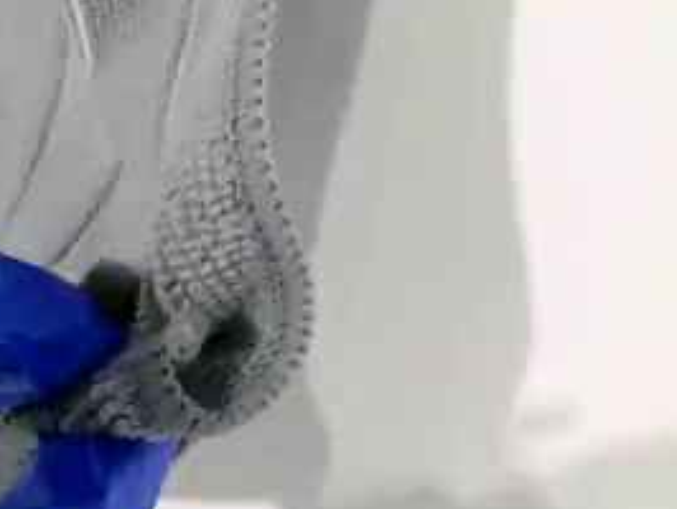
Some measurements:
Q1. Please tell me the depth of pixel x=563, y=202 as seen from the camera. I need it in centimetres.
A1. Roughly 18.7 cm

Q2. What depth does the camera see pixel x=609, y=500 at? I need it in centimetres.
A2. Roughly 19.6 cm

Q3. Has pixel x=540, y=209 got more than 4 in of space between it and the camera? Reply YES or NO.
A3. YES

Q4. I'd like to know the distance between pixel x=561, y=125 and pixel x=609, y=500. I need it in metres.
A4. Roughly 0.063 m

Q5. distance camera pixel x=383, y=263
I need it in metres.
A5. Roughly 0.202 m

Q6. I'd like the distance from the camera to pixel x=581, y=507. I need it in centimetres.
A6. Roughly 19.8 cm

